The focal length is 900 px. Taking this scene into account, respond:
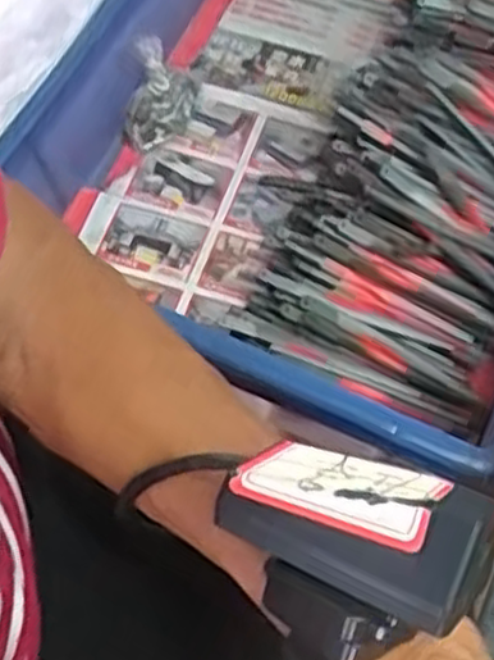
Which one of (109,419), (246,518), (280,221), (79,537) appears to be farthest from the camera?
(280,221)

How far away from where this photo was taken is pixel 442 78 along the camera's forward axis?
1.507 feet

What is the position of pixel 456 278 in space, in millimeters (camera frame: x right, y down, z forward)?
(104, -25, 441)

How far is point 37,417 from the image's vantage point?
12.38 inches

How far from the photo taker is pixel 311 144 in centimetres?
51.1

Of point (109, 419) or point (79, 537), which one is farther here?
point (79, 537)

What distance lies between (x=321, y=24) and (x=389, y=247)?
18.3 cm

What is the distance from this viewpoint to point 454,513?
210 mm

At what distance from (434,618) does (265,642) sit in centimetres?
23.8

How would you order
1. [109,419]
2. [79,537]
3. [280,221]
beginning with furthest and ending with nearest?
[280,221]
[79,537]
[109,419]

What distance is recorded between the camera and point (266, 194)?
505 millimetres

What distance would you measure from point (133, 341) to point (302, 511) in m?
0.10

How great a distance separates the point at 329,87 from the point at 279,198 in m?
0.08

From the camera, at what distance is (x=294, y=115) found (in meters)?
0.52

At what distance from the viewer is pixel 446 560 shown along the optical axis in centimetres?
20.9

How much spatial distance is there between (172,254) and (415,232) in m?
0.13

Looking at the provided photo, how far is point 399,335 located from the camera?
1.435 ft

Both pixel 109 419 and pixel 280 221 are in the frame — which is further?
pixel 280 221

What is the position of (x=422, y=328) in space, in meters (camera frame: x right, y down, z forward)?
(0.087, -0.001, 0.439)

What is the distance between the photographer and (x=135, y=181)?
51.1 cm

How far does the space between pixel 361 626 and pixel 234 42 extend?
1.330 ft

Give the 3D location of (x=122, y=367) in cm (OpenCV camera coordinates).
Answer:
(-4.0, 1.2, 29.4)

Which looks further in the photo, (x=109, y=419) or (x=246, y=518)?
(x=109, y=419)
